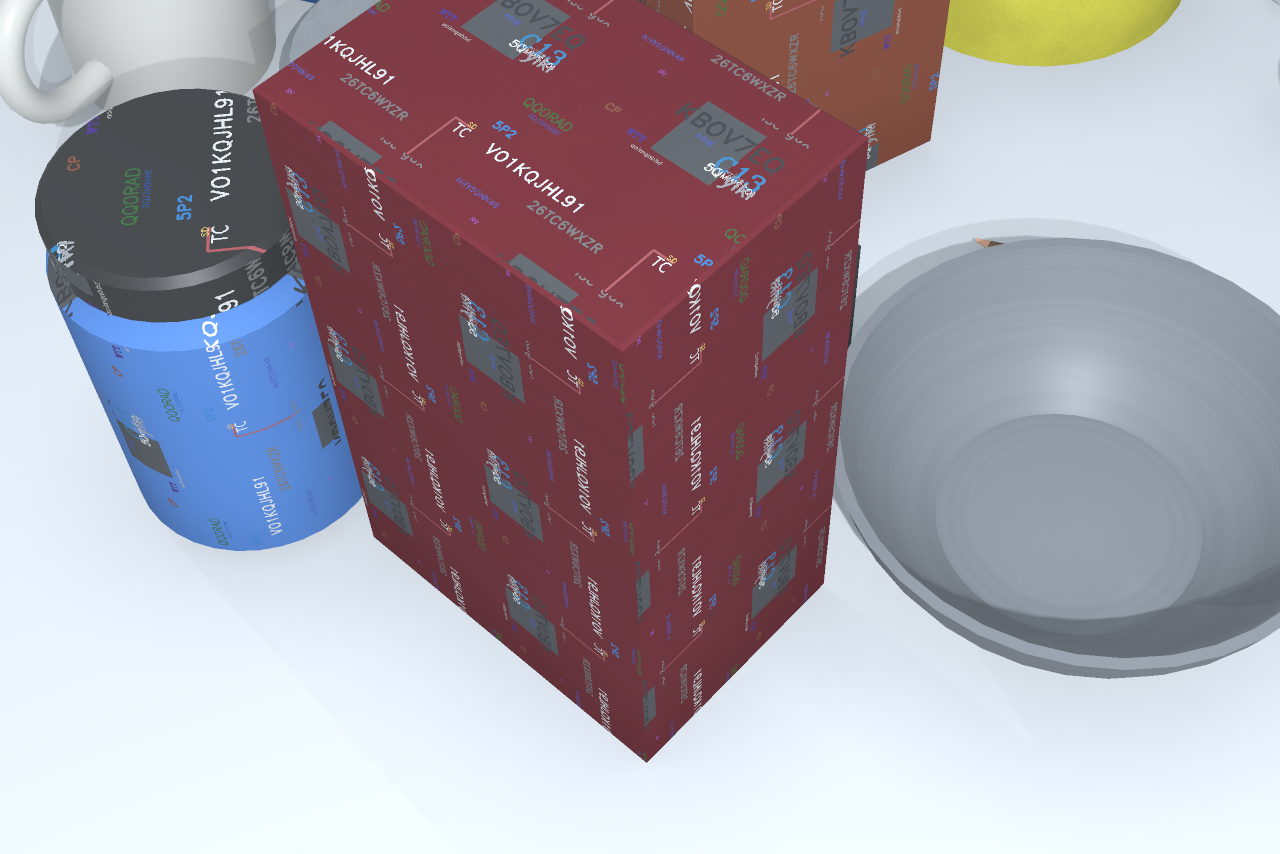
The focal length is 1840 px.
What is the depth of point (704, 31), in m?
0.480
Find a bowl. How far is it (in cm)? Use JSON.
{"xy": [1072, 455], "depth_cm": 49.7}
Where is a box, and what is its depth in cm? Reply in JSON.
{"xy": [579, 328], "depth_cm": 32.5}
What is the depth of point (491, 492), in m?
0.408
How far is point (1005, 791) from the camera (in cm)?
44.4
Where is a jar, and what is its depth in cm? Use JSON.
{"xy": [197, 318], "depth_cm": 41.1}
